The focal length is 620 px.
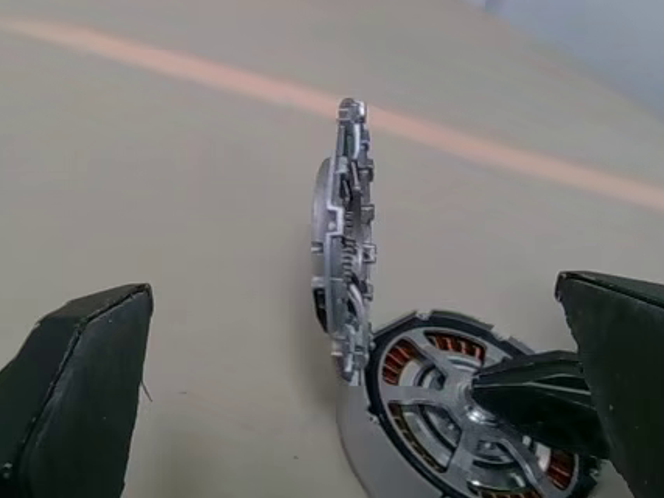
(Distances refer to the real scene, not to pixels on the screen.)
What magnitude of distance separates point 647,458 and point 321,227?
0.097 m

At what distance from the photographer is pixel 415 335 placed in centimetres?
21.8

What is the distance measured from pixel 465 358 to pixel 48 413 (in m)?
0.174

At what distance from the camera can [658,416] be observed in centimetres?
8.1

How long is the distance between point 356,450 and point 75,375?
142mm

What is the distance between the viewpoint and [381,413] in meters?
0.190

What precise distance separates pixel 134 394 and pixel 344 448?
12.2cm

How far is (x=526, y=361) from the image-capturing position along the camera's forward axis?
0.632 ft

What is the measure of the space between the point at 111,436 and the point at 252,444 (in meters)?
0.121

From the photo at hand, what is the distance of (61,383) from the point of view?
0.220ft

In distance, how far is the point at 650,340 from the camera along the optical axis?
0.083 m

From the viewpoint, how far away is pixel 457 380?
0.689 ft

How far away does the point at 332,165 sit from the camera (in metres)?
0.167

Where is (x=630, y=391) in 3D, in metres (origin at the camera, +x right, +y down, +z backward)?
(0.041, 0.020, -0.088)

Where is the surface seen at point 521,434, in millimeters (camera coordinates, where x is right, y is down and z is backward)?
(60, 59, -200)

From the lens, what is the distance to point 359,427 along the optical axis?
195 millimetres

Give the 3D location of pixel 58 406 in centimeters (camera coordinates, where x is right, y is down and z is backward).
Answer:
(-3.0, 1.7, -6.5)
